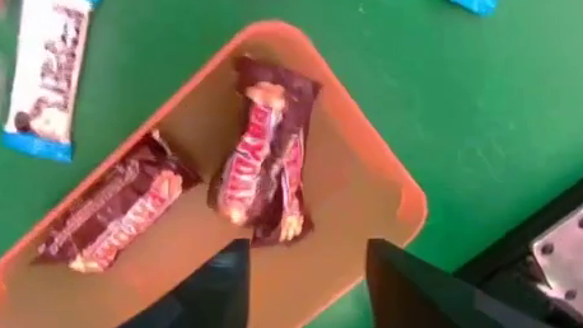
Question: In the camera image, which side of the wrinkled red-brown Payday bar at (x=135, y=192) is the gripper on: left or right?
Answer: Right.

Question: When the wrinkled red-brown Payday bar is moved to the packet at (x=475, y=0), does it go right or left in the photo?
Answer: Right.

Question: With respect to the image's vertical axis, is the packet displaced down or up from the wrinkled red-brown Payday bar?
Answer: Up.

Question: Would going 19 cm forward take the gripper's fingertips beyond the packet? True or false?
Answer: True.

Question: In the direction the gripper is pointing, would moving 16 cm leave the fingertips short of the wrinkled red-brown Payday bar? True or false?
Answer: False.

